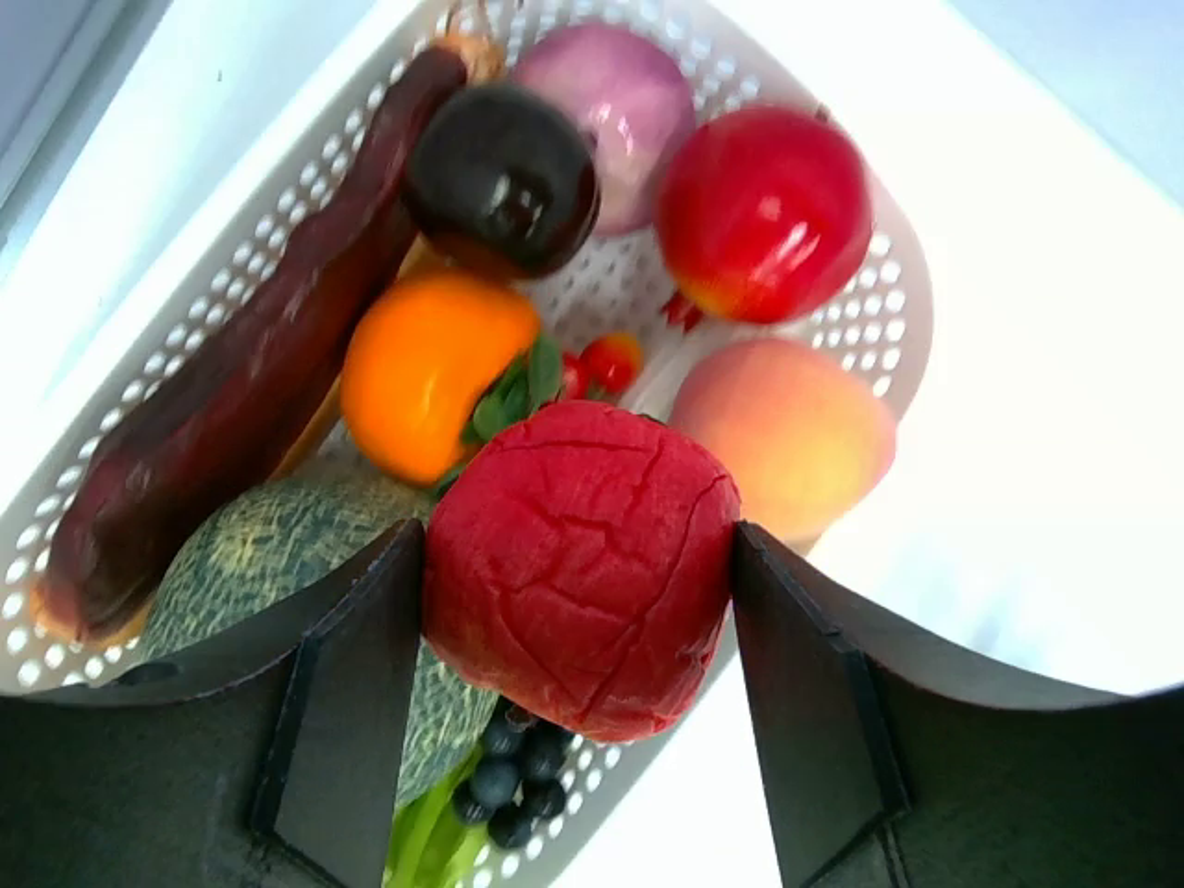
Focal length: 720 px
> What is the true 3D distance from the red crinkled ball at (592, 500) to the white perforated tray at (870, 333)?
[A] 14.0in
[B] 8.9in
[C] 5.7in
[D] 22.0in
B
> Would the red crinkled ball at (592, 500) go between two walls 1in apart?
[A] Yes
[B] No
B
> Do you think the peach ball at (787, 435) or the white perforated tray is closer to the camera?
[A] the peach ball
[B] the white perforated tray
A
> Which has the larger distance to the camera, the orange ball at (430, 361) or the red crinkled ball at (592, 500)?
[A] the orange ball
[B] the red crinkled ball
A
